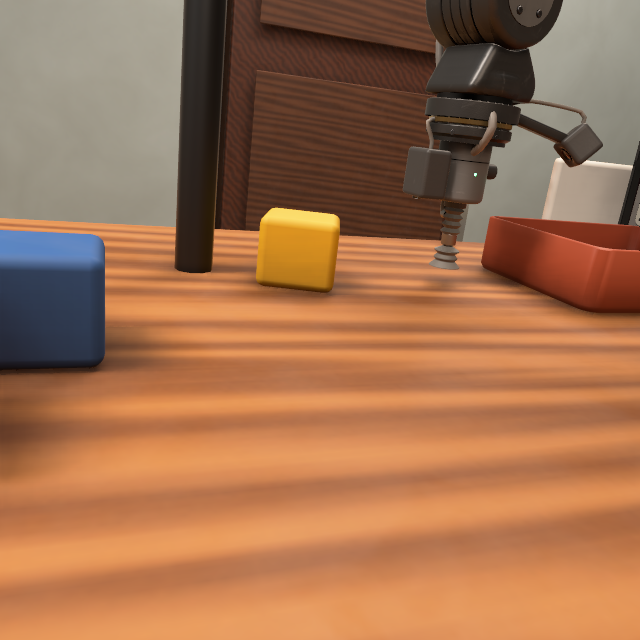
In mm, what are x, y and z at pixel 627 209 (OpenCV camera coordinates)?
(1043, -375, 2007)

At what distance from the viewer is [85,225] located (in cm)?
55.5

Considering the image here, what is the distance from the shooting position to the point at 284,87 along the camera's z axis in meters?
2.43

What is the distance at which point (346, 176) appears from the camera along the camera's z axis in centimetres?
263.6

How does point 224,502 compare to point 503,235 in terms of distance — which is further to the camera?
point 503,235

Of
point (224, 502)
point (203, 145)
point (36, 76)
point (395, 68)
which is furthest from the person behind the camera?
point (395, 68)

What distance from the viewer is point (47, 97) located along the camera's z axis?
225.6 cm

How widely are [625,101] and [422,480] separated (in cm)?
352.2

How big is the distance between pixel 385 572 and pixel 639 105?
11.945ft

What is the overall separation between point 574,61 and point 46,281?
328.6 centimetres

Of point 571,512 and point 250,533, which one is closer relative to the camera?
point 250,533

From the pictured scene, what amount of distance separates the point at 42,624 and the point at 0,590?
1.6 cm

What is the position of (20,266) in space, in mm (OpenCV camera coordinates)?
(-117, -21, 231)

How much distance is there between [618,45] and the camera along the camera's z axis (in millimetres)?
2990

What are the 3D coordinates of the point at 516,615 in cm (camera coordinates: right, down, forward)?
(4.9, 7.3, 14.7)

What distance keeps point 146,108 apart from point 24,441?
243.3cm

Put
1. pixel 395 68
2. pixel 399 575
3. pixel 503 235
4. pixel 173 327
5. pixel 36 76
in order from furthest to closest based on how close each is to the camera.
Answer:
1. pixel 395 68
2. pixel 36 76
3. pixel 503 235
4. pixel 173 327
5. pixel 399 575

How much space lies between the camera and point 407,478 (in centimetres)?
20.1

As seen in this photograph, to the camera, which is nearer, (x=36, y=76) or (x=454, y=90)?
(x=454, y=90)

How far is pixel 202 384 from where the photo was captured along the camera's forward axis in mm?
254

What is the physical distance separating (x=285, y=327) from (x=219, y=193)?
2.58 metres

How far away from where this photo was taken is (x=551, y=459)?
22.5cm

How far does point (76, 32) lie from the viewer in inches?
87.36
